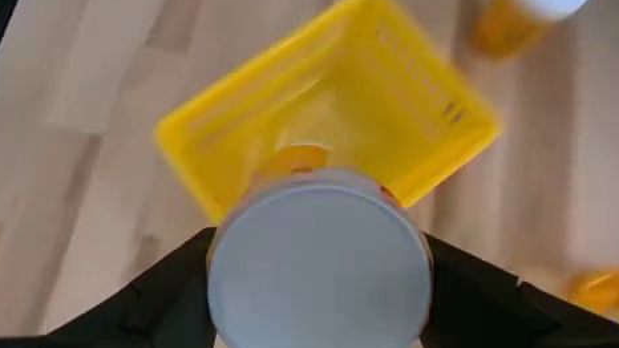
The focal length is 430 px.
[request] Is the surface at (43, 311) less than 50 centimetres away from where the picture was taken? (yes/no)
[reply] yes
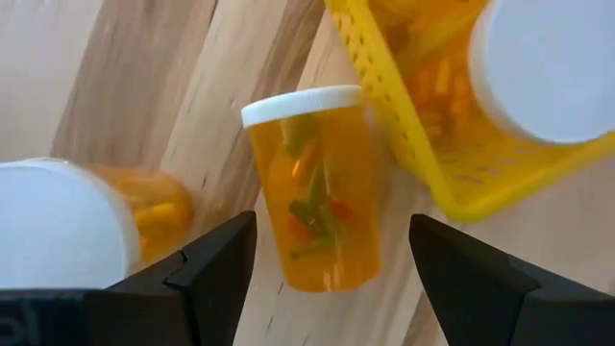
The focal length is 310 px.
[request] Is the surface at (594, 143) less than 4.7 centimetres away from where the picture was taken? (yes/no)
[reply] no
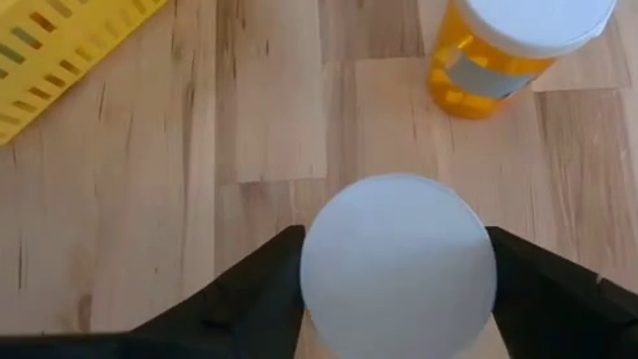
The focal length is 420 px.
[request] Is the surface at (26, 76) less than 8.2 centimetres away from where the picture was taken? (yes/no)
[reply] no
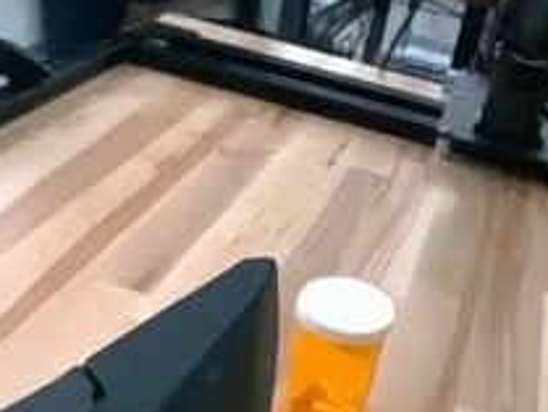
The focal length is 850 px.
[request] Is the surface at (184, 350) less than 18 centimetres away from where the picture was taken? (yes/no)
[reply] yes
